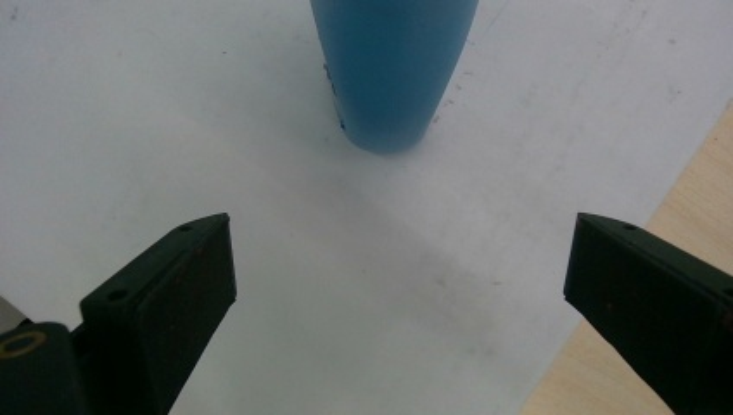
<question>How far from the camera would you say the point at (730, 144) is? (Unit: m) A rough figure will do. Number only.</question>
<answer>0.20</answer>
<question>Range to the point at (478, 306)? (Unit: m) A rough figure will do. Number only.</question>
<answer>0.19</answer>
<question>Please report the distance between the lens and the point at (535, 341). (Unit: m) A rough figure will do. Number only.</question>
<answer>0.19</answer>
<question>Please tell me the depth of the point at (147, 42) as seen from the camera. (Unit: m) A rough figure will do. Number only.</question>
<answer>0.20</answer>
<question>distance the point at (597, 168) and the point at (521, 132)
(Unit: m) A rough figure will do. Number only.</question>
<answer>0.04</answer>
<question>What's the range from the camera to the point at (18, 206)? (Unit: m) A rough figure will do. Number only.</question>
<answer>0.20</answer>
